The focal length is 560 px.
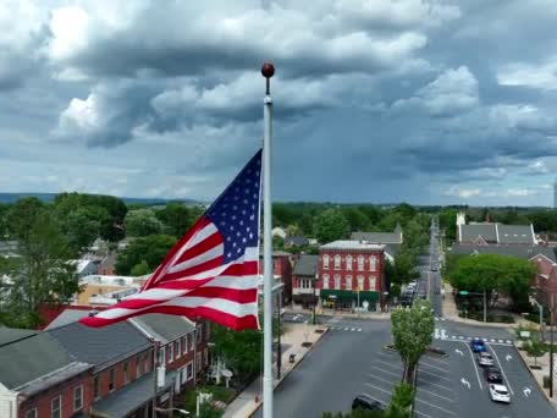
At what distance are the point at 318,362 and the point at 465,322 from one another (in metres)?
30.5

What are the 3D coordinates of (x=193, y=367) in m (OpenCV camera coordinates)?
(-6.74, 12.55, 44.34)

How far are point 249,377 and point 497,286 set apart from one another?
4441cm

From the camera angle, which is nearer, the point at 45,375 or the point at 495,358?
the point at 45,375

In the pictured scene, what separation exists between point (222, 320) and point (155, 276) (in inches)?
85.6

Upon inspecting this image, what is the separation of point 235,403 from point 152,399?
832 centimetres

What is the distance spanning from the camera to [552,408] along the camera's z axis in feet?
135

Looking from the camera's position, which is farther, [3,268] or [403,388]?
[3,268]

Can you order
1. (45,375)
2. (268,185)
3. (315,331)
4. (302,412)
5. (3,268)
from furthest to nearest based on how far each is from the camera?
(315,331)
(3,268)
(302,412)
(45,375)
(268,185)

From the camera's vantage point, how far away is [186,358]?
43.1m

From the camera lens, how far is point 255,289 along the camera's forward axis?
12114 mm

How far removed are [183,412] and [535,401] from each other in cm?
2718

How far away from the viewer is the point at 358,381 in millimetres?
46473

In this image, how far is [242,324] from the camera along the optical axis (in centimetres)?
1192

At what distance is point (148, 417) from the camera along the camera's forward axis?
3551 cm

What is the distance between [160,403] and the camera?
120ft

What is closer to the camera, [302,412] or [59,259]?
[302,412]

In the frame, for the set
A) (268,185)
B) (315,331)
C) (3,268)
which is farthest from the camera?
(315,331)

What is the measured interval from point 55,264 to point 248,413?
24022mm

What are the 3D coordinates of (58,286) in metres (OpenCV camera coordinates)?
(-20.02, 7.05, 50.86)

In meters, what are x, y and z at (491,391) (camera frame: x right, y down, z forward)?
(16.39, 14.05, 42.80)

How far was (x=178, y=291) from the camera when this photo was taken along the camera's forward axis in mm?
12801

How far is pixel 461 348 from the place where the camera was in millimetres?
59144
